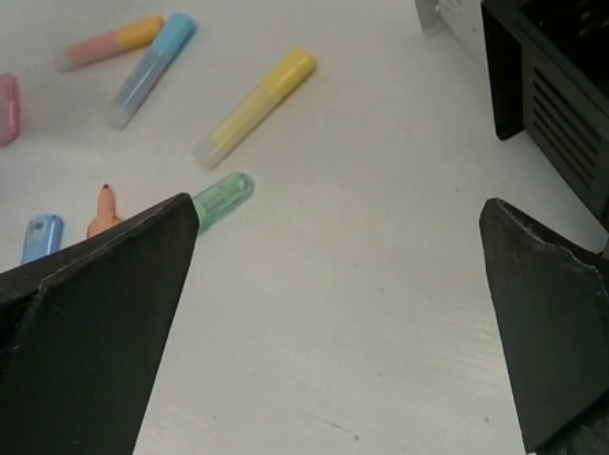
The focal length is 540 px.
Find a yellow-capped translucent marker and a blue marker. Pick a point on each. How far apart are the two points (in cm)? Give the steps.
Yellow-capped translucent marker: pixel (300, 63), depth ≈ 42.0 cm
Blue marker: pixel (178, 29), depth ≈ 48.0 cm
Offset across the image ≈ 12.3 cm
Depth offset = 48.0 - 42.0 = 6.0 cm
Straight-line distance = sqrt(offset across the image^2 + depth offset^2) = sqrt(12.3^2 + 6.0^2) = 13.7 cm
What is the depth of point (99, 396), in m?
0.10
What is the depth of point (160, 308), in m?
0.12
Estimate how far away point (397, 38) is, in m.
0.43
